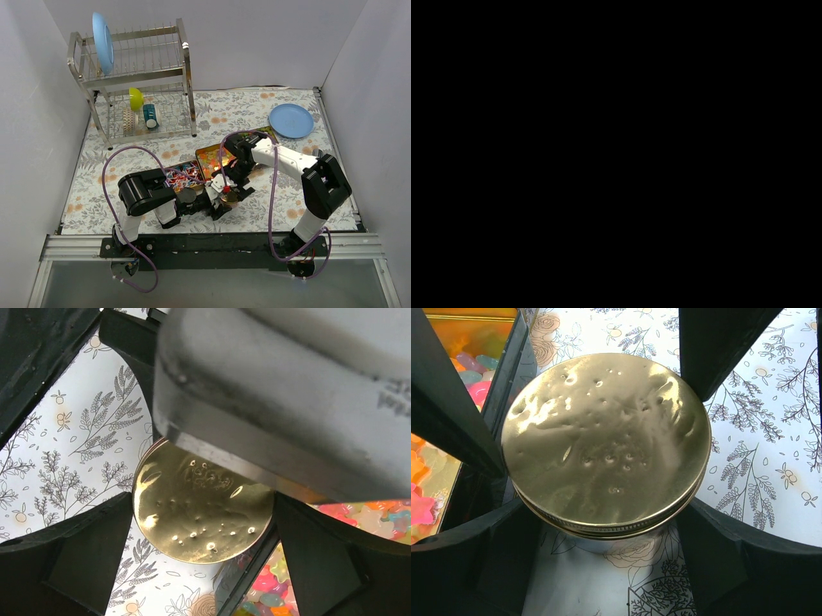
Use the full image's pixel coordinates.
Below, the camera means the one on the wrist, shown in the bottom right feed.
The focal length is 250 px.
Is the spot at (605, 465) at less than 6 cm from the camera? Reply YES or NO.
NO
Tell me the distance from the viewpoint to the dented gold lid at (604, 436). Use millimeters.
95 mm
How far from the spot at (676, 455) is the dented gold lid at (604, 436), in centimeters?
2.7 cm
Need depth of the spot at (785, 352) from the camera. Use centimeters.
21.8 cm
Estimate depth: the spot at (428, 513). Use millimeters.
141 mm
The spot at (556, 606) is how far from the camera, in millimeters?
126 mm
